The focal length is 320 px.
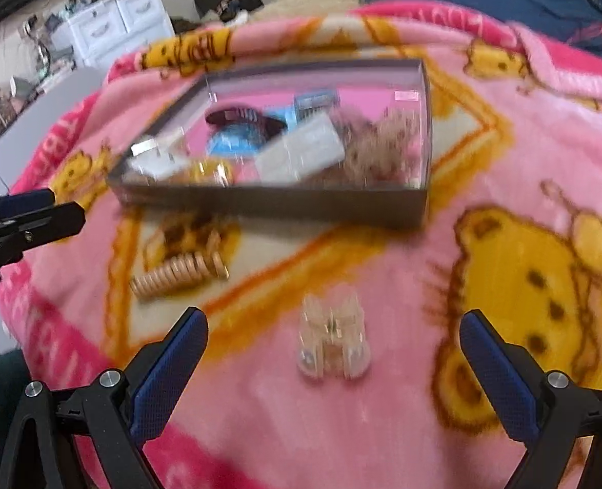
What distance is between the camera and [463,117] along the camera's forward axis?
0.27m

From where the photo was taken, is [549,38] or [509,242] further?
[549,38]

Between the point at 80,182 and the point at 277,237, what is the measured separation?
35.1cm

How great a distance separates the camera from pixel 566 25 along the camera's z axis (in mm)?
286

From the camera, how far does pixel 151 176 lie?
0.832 ft

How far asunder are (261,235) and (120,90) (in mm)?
463

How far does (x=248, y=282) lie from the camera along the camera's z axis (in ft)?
0.68

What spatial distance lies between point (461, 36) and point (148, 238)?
496mm

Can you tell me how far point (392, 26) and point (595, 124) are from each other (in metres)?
0.32

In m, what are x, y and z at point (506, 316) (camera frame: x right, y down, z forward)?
(0.115, 0.043, 0.147)

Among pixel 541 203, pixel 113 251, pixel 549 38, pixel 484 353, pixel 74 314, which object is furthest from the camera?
pixel 549 38

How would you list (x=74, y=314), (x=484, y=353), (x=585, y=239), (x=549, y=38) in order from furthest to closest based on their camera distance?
(x=549, y=38) → (x=74, y=314) → (x=585, y=239) → (x=484, y=353)

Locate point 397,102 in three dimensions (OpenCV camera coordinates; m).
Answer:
(0.103, -0.155, 0.307)

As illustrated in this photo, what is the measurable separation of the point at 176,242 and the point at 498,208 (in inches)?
9.97

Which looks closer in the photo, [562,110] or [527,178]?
[527,178]

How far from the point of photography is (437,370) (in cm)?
14.2

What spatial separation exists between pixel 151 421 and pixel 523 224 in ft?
0.76

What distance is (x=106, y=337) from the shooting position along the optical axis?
203 millimetres

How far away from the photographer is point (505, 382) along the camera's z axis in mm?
70

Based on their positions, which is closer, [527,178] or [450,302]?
[450,302]

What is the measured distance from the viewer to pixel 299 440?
0.14 meters

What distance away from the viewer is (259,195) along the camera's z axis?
0.22 meters

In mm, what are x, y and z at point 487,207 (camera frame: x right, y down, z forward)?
(134, -25, 198)
